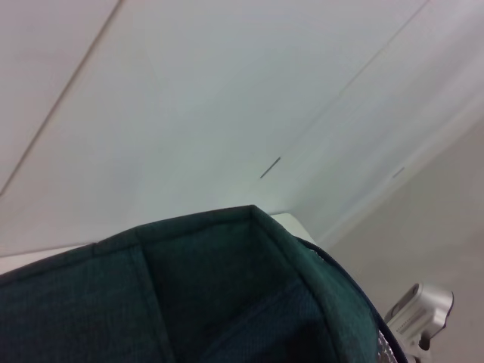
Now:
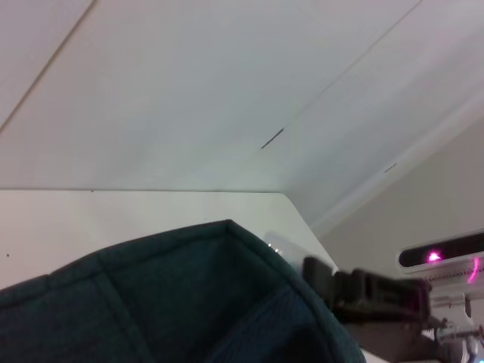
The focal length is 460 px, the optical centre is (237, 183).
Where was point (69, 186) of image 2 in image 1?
[69, 241]
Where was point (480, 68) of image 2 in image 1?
[478, 72]
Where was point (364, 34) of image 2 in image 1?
[352, 63]
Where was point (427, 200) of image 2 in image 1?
[438, 200]
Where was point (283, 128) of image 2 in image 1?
[280, 157]
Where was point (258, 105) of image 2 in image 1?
[251, 141]
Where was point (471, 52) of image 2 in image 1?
[467, 60]
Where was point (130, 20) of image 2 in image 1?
[111, 91]
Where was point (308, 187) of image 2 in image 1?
[313, 202]
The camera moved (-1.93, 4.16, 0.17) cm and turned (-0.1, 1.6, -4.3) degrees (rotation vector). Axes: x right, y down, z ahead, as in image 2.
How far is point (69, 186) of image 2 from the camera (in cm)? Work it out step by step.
Match in image 1: (69, 241)
Lens distortion: small
Corrected for the turn = (69, 241) rotated by (0.1, -1.6, 4.3) degrees = (50, 227)
Parallax in y = 227 - 186 = 41 px
Pixels from centre = 227 - 183 = 44 px
Depth = (focal length * move down - pixels from centre * move ahead) / parallax = (460 * 4.16 - 44 * 0.17) / 41 = (1913.6 - 7.48) / 41 = 1906.12 / 41 = 46.5 cm
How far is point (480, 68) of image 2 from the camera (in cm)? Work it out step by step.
Match in image 1: (478, 72)
Lens distortion: small
Corrected for the turn = (478, 72) rotated by (0.1, -1.6, 4.3) degrees = (469, 90)
Parallax in y = 90 - 68 = 22 px
Pixels from centre = 90 - 183 = -93 px
Depth = (focal length * move down - pixels from centre * move ahead) / parallax = (460 * 4.16 - (-93) * 0.17) / 22 = (1913.6 - (-15.81)) / 22 = 1929.41 / 22 = 87.7 cm
